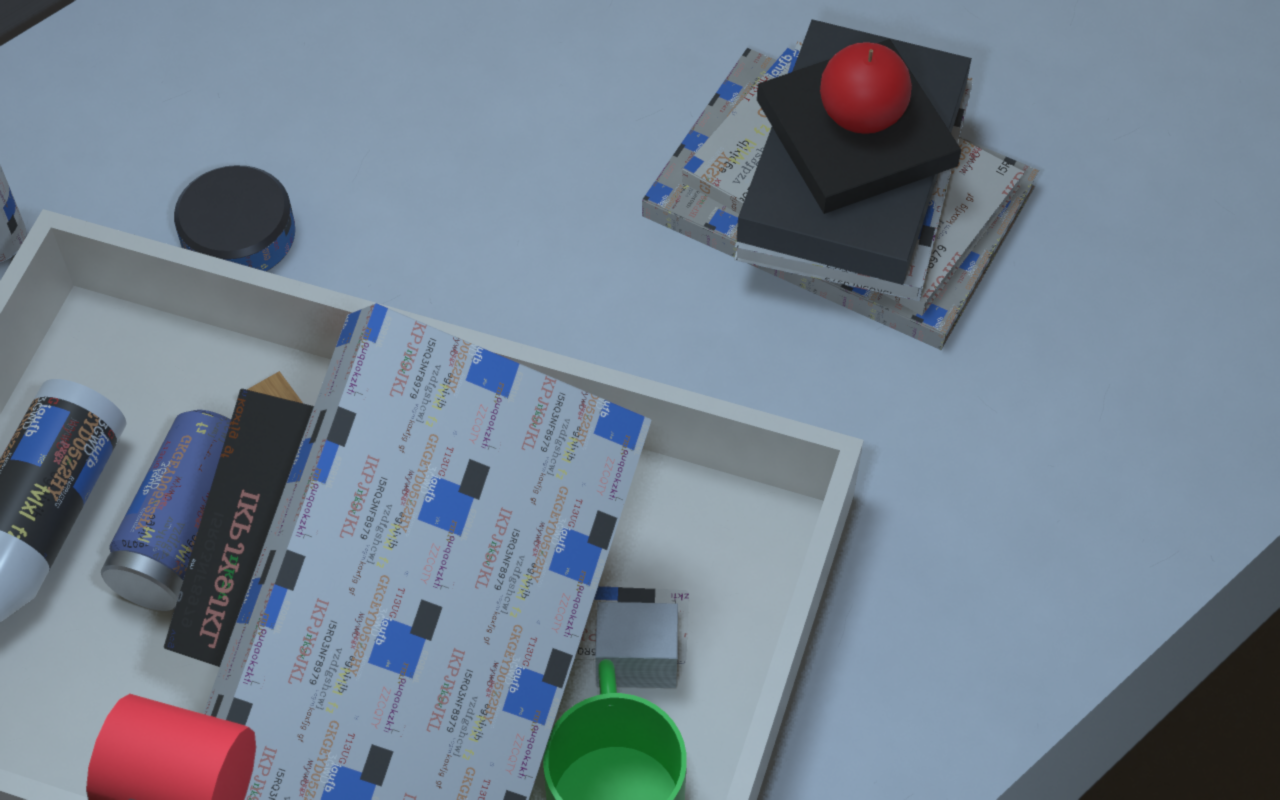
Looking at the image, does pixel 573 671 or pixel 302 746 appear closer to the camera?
pixel 302 746

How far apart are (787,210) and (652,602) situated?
11.55 inches

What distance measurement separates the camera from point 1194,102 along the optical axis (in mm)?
1666

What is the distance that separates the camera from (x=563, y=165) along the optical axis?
1.633 meters

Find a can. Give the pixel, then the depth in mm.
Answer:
[236,217], 1563 mm

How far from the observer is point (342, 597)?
3.984ft

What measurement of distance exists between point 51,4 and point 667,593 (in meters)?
0.752

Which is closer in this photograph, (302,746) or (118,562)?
(302,746)

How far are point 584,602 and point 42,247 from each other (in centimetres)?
50.3

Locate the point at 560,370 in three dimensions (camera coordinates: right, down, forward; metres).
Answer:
(-0.054, -0.020, 1.448)

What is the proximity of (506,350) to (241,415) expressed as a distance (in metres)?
0.207

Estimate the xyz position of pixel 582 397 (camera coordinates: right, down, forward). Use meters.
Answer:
(-0.034, -0.002, 1.285)

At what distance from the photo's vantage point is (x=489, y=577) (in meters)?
1.252

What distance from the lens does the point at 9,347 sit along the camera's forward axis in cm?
149.8

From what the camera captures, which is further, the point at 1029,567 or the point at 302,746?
the point at 1029,567

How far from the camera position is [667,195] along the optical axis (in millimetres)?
1593

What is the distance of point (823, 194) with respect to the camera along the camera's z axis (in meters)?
1.491

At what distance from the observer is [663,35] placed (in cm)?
170.1

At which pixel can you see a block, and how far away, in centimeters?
(638, 642), 136.9 centimeters
